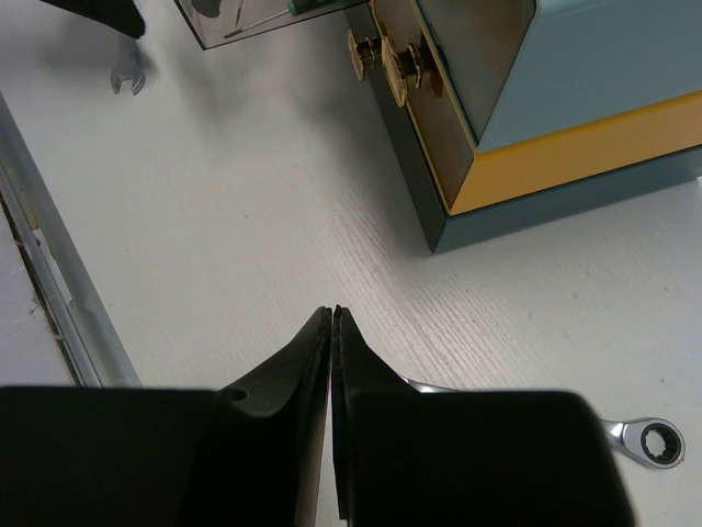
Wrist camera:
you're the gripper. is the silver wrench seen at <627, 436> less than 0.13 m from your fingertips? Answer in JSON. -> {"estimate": false}
